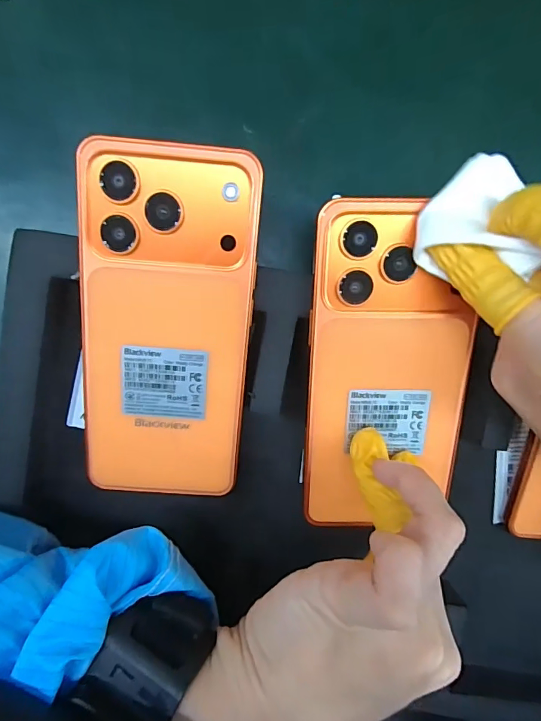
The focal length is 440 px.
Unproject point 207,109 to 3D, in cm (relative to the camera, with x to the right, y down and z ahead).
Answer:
(-3.3, -13.0, 22.7)

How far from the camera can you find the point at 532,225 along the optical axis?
6.14 inches

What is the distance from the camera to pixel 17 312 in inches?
7.73

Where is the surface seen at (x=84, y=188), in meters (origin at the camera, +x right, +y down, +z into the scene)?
(-0.077, -0.071, 0.178)

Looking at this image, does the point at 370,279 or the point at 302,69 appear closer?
the point at 370,279

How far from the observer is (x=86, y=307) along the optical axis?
0.19 m

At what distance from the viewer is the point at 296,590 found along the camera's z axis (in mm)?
160

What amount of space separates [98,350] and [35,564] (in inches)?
3.68

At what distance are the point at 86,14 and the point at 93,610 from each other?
274 millimetres

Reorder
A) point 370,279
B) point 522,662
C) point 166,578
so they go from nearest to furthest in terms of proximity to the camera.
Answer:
point 166,578, point 370,279, point 522,662

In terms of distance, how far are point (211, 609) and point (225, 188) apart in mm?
182

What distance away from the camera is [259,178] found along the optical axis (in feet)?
0.60

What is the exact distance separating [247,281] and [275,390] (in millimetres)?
55

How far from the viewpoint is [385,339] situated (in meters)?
0.21

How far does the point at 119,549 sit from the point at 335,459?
0.361ft

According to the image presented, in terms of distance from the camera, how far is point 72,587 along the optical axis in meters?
0.15

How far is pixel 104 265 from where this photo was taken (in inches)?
7.35

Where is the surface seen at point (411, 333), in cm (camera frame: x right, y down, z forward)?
(6.5, -1.2, 20.6)

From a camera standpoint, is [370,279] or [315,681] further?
[370,279]

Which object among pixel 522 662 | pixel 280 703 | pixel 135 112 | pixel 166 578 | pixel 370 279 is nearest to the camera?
pixel 280 703

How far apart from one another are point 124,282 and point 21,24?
148 millimetres

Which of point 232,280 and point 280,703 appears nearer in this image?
point 280,703

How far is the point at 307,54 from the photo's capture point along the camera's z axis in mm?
229
